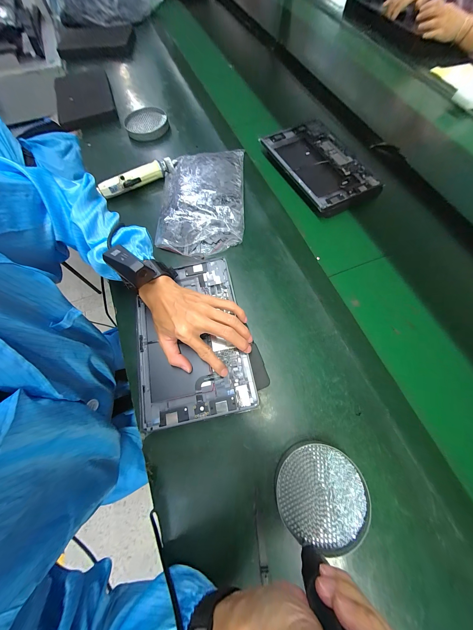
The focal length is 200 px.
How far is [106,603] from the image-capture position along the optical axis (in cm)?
22.9

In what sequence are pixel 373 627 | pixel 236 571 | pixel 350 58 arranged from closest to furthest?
pixel 373 627
pixel 236 571
pixel 350 58

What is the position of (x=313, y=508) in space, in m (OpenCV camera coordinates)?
(0.100, 0.249, 0.257)

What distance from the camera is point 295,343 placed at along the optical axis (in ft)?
1.102

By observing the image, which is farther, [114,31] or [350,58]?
[350,58]

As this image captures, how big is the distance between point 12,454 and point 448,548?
487mm

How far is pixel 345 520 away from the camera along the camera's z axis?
0.817 feet

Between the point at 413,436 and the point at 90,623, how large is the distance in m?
0.435

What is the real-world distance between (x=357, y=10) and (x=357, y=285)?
4.047 ft

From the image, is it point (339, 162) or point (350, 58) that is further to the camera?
point (350, 58)

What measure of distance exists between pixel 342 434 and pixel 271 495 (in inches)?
5.06

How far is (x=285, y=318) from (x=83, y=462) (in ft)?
1.176

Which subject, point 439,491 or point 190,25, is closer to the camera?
point 439,491

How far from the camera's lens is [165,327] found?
287 mm

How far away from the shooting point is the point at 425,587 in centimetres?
23.4

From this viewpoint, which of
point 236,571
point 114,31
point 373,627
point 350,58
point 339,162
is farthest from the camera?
point 350,58

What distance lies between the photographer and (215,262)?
362 millimetres

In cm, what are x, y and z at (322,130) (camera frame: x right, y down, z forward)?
(22.2, -47.5, 51.4)

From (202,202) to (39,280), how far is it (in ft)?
1.012

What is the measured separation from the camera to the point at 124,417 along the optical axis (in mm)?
422

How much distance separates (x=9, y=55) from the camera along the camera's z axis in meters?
0.720

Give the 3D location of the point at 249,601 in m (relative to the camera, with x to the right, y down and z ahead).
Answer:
(0.011, 0.250, 0.175)

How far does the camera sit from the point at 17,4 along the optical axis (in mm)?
685
